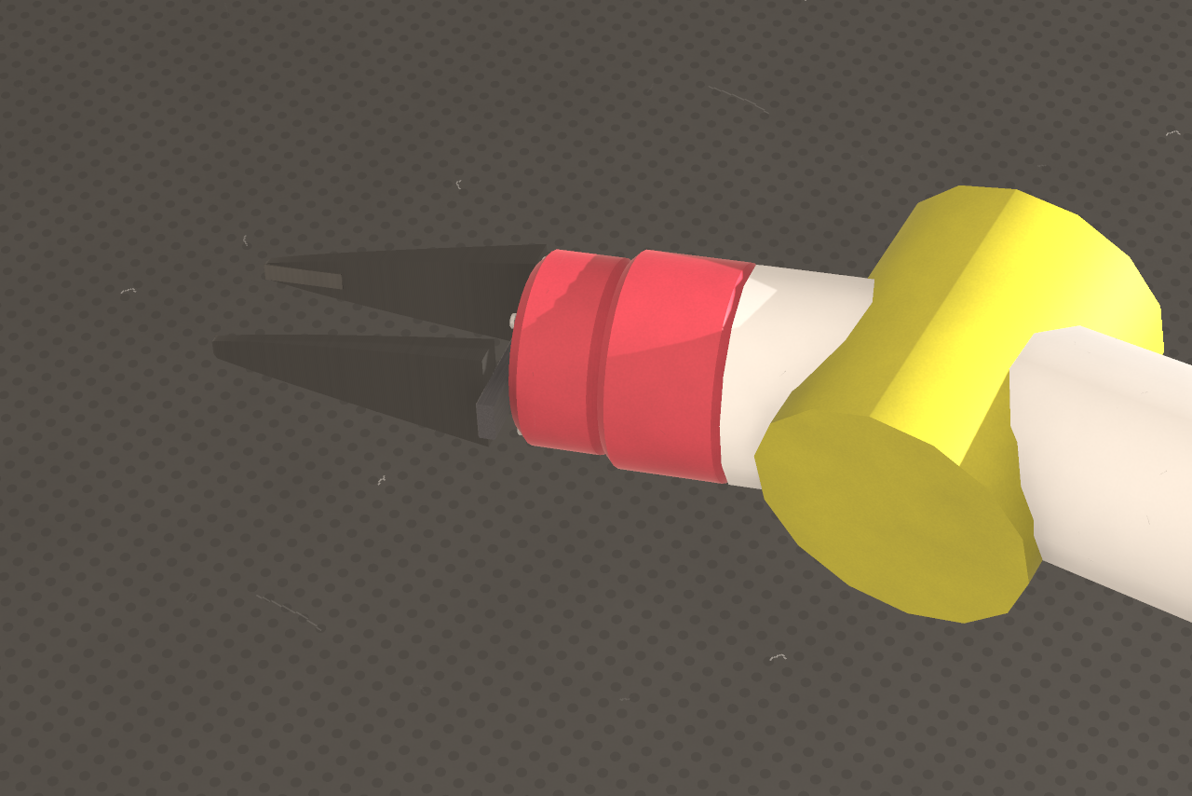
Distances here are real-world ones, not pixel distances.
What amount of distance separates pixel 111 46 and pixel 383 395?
51.2 cm

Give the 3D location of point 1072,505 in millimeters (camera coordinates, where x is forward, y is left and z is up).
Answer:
(874, -141, -32)

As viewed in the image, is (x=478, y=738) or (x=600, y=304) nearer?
(x=600, y=304)

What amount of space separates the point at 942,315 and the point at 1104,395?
58 mm

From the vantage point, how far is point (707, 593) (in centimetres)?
123.0

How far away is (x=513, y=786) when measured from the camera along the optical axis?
1177 mm

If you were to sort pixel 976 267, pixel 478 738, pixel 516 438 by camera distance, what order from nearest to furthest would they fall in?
pixel 976 267, pixel 478 738, pixel 516 438

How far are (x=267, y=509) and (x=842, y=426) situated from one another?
42.7cm

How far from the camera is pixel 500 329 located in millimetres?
1004

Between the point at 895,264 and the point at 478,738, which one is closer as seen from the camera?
the point at 895,264

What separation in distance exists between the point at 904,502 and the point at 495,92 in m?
0.55

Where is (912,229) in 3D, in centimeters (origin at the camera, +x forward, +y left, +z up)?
(94.7, -10.1, 5.4)

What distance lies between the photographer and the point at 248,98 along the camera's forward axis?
4.591 feet

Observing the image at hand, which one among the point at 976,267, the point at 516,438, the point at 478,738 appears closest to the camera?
the point at 976,267

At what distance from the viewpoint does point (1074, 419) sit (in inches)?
34.49

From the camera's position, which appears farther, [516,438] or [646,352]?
[516,438]

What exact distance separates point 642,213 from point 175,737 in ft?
1.09

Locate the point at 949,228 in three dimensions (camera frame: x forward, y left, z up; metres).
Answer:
(0.930, -0.111, 0.053)

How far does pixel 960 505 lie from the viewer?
888mm

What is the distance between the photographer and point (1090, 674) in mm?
1205

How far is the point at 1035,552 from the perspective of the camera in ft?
2.94

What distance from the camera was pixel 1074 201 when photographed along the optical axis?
4.447 feet

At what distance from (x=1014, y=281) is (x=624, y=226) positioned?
0.46 metres
